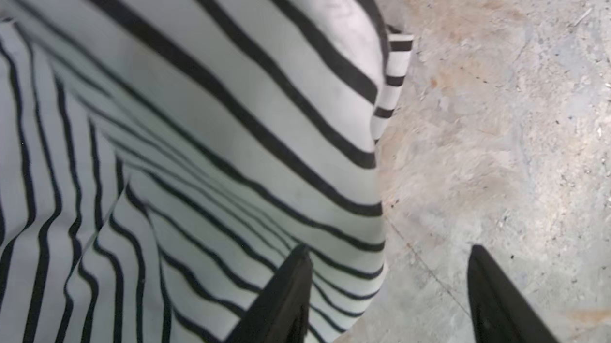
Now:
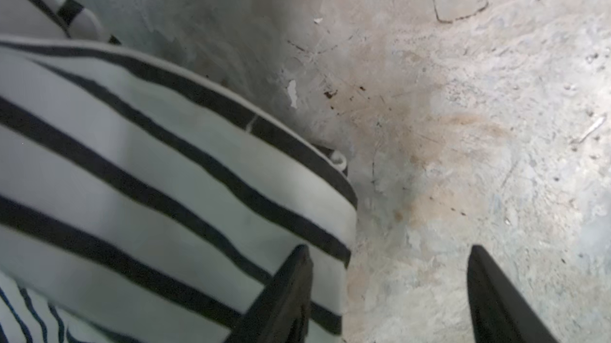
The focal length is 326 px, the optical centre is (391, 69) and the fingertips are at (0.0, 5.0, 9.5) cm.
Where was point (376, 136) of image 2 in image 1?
[425, 15]
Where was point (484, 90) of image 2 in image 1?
out of view
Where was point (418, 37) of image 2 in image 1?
out of view
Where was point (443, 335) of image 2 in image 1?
[457, 191]
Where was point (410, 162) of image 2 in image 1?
[449, 38]
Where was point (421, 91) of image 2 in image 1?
out of view
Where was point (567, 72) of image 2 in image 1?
out of view
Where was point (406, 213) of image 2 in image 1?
[440, 80]
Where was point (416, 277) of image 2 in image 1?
[441, 136]
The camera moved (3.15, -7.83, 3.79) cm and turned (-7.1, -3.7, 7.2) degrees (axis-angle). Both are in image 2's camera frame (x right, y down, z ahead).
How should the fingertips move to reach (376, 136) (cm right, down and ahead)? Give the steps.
Same point in image 1: (425, 15)
Lens distortion: small
Corrected for the turn = (425, 15) rotated by (7.1, 3.7, -7.2) degrees = (438, -34)
Shift in y = -34 - 136 = -170 px
Pixels from centre = -34 - 69 = -103 px
Depth = (focal length × move down - pixels from centre × move ahead) / shift = (326 × (-7.83) - (-103) × 3.79) / (-170) = (-2552.58 - (-390.37)) / (-170) = -2162.21 / (-170) = 12.7 cm
Right of the camera = (x - centre x) × depth / focal length = (376 - 391) × 12.7 / 326 = -0.6 cm
Down from the camera = (y - centre y) × depth / focal length = (136 - 69) × 12.7 / 326 = 2.6 cm
Offset = (right, down, depth) - fingertips = (-0.6, 2.6, 12.7) - (0.0, 5.0, 9.5) = (-0.6, -2.4, 3.2) cm
Is that point where the fingertips would close? no
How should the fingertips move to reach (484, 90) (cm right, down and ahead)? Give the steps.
Same point in image 1: out of view, so can't triangulate
Depth by eye ≈ 12.1 cm
Right of the camera = (x - centre x) × depth / focal length = (484 - 391) × 12.1 / 326 = 3.5 cm
Down from the camera = (y - centre y) × depth / focal length = (90 - 69) × 12.1 / 326 = 0.8 cm
Offset = (right, down, depth) - fingertips = (3.5, 0.8, 12.1) - (0.0, 5.0, 9.5) = (3.5, -4.2, 2.6) cm
Is that point where the fingertips would close? no
